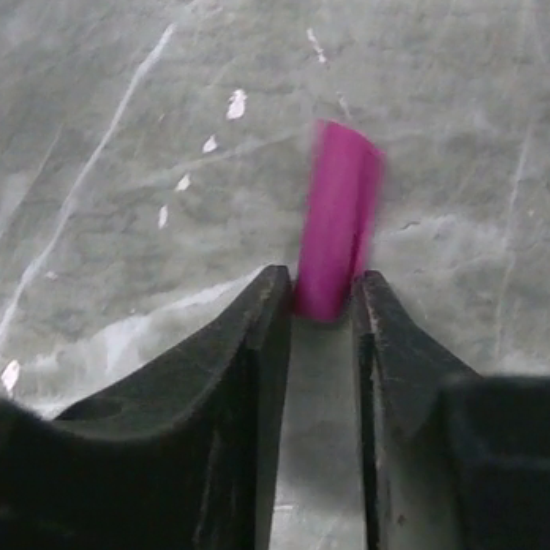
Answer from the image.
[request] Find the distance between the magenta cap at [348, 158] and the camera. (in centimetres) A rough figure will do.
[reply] Around 15 centimetres.
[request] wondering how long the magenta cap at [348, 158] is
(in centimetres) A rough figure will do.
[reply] About 4 centimetres.
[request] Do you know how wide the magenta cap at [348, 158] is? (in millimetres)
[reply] My estimate is 15 millimetres.
